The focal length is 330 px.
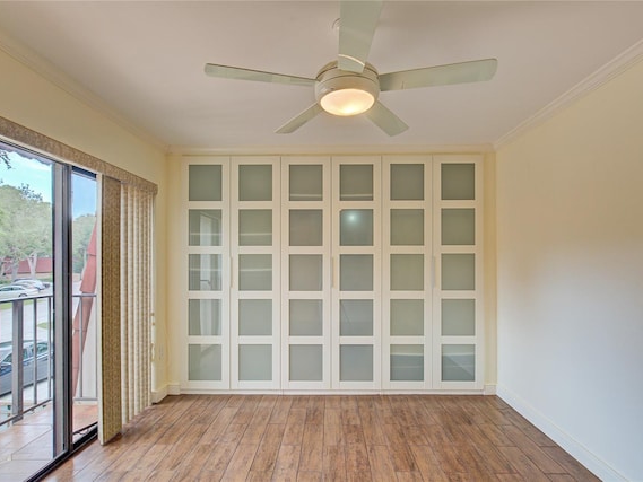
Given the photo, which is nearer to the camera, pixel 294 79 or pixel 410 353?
pixel 294 79

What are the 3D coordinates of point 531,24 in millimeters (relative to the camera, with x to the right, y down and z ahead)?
(1030, -1061, 1581)

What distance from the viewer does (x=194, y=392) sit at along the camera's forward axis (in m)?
3.51

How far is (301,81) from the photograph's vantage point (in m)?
1.63

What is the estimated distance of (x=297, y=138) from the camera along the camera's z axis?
323cm

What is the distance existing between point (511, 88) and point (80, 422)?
416cm

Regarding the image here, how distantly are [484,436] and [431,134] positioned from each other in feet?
8.62

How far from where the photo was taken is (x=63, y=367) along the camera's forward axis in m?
2.40

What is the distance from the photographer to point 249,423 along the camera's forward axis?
289cm

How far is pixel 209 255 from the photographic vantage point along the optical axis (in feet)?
11.6

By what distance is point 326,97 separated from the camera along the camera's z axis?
1621 millimetres

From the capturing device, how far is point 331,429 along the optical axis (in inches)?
108

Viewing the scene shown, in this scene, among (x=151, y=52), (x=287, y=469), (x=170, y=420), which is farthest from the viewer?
(x=170, y=420)

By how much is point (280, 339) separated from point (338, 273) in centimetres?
90

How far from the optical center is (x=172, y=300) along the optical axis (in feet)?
11.6

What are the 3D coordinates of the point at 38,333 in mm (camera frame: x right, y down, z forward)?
(-2027, 667, 2483)

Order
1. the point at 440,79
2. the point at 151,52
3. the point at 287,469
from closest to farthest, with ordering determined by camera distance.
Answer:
the point at 440,79 < the point at 151,52 < the point at 287,469

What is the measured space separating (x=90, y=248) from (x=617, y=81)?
12.7ft

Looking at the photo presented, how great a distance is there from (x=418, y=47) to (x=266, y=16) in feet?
2.68

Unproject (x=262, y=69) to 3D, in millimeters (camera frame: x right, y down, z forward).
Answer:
(-353, -1044, 2037)

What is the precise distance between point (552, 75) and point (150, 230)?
136 inches

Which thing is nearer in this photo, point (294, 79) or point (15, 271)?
point (294, 79)

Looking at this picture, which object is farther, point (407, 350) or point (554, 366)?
point (407, 350)
